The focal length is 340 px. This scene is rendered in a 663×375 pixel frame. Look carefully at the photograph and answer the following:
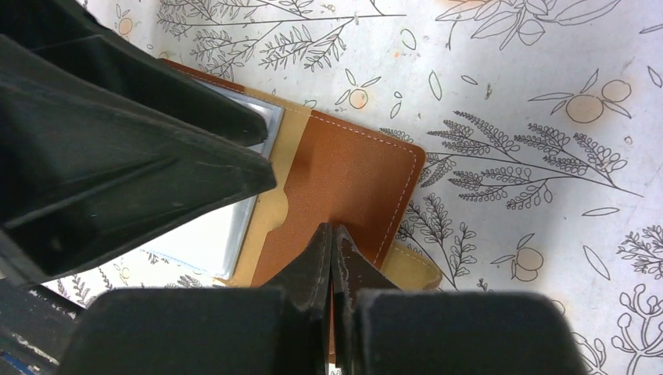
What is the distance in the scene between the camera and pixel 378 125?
154mm

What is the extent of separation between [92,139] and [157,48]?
0.137 meters

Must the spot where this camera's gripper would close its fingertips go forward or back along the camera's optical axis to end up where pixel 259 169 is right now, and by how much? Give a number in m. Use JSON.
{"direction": "back", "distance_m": 0.026}

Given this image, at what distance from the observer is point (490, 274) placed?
5.37 inches

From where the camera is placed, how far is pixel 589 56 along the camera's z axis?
123mm

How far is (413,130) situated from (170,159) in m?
0.098

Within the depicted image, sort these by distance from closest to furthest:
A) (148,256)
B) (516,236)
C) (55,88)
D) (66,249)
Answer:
1. (55,88)
2. (66,249)
3. (516,236)
4. (148,256)

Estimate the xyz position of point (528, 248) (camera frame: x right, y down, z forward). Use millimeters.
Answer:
(76, 22, 131)

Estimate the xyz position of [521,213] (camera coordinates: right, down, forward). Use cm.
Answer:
(7.3, 0.9, 13.2)

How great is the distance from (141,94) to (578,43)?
0.567 ft

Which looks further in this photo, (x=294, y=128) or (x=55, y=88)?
(x=294, y=128)

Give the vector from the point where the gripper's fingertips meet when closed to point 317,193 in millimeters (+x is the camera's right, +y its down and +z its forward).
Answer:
(-7, -17, 9)

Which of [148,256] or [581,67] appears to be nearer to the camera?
[581,67]

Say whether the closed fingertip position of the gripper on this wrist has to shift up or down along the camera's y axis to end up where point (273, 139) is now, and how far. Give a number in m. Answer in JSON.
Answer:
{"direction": "up", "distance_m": 0.044}

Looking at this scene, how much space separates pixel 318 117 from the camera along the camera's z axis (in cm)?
16.2

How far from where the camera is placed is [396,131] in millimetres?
151

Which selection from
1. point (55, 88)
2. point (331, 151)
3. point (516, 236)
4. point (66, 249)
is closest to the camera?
point (55, 88)

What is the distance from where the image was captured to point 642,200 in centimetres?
11.8

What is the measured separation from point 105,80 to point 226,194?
0.070 meters

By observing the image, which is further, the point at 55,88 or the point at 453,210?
the point at 453,210

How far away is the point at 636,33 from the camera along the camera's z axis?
0.387 ft

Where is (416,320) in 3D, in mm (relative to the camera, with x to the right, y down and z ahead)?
(8, 12, 32)

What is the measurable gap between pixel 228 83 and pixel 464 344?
185 mm

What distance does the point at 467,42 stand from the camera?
0.457 feet

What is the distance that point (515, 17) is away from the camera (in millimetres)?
132

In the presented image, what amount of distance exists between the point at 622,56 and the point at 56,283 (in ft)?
1.160

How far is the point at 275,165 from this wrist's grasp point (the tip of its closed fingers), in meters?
0.046
